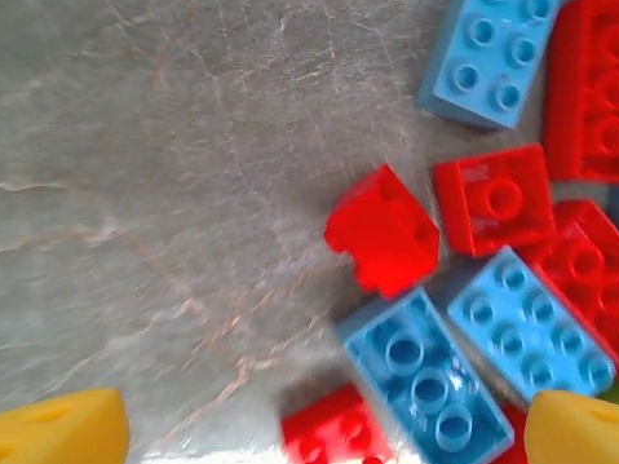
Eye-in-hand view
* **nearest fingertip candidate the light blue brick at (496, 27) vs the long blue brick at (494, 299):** the long blue brick
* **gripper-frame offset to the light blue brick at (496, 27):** 5.6 centimeters right, 5.8 centimeters up, 11.0 centimeters forward
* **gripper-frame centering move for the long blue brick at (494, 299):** 5.8 centimeters right, 2.6 centimeters down
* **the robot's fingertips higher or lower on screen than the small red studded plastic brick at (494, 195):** lower
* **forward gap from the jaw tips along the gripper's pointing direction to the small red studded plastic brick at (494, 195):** 9.4 centimeters
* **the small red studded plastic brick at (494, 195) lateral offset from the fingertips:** 5.8 centimeters right
